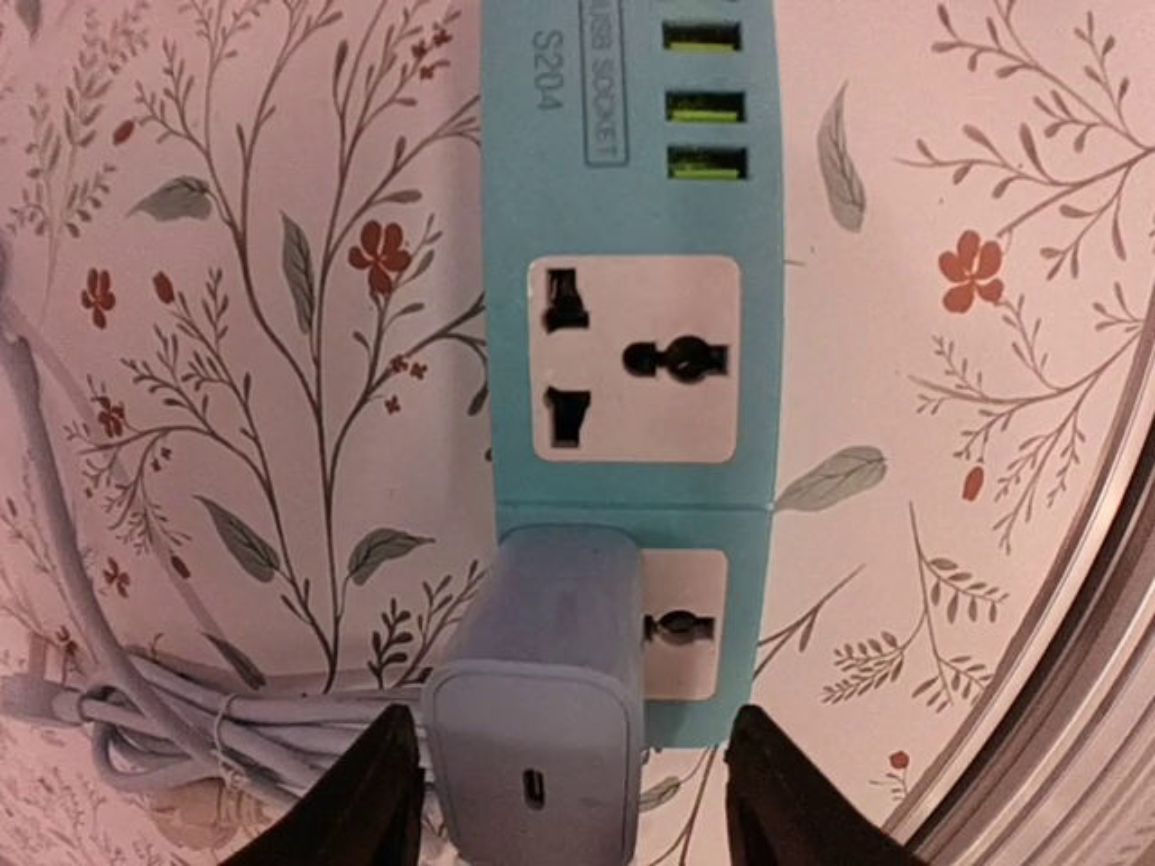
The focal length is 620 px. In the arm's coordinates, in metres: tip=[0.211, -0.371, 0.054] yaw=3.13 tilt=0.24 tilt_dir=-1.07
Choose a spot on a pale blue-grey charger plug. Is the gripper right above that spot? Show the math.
Pale blue-grey charger plug: at (544, 724)
Spot straight below the gripper: (574, 741)
Gap right in the image ≈ -0.001 m
Gap up in the image ≈ 0.023 m
Image right, in the arm's axes = (cos(yaw), sin(yaw)) = (cos(3.13), sin(3.13)) = (-1.000, 0.012)
Image up, in the arm's axes = (-sin(yaw), cos(yaw)) = (-0.012, -1.000)
Move = gap right × image right + gap up × image up = -0.001 × (-1.000, 0.012) + 0.023 × (-0.012, -1.000) = (0.001, -0.023) m
Goal = tip + move = (0.211, -0.371) + (0.001, -0.023) = (0.212, -0.394) m
Distance to move = √(0.001² + (-0.023)²) = 0.023 m
Lined up (within 0.02 m)? 0.023 ≥ 0.02, so no
